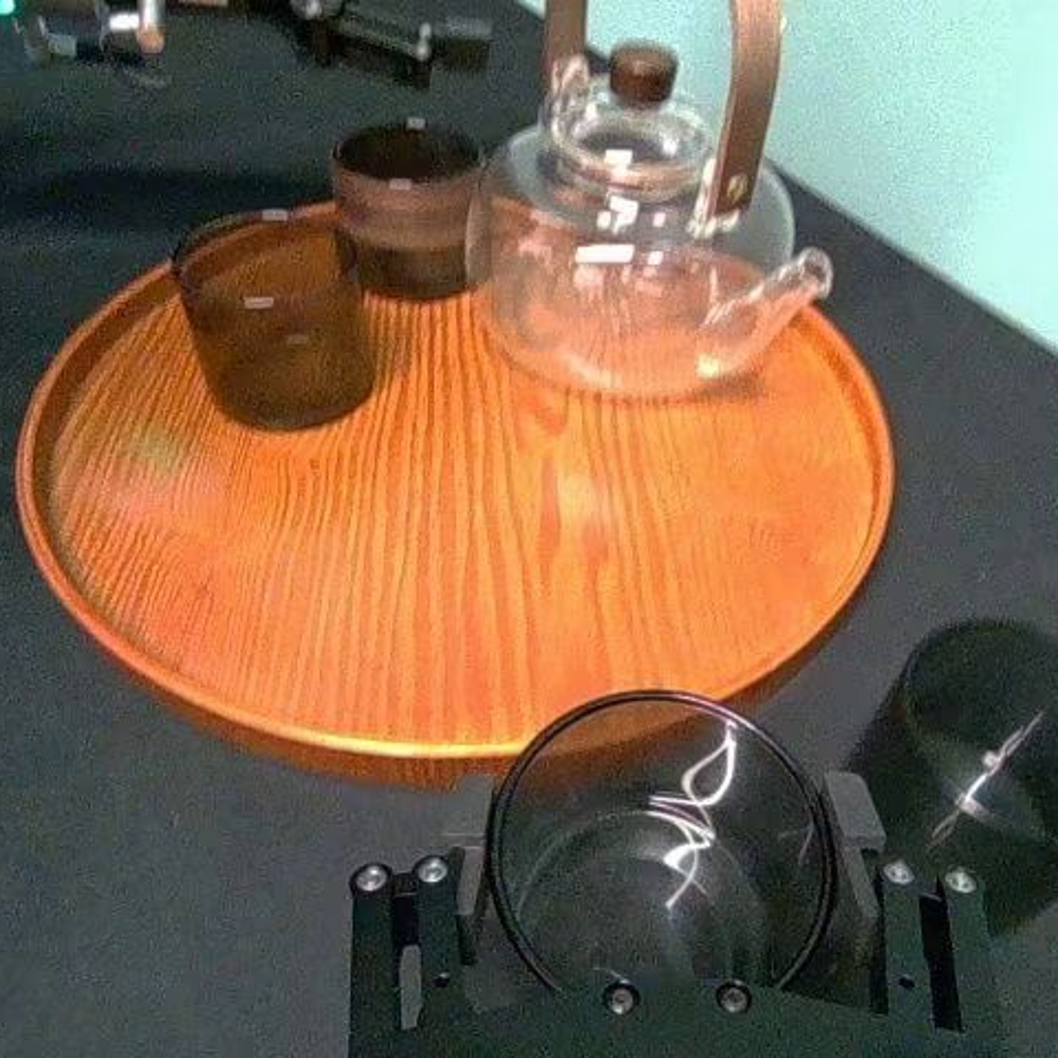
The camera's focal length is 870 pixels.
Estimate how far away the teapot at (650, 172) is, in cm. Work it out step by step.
Real span: about 13.3 cm
Edge pixels: (650, 42), (650, 395)
Apparent span = 395 - 42 = 353 px
Distance = focal length * real span / apparent span = 870 * 13.3 / 353 = 32.8 cm
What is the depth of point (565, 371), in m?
0.358
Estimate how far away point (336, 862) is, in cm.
22.9
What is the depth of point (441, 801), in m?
0.244
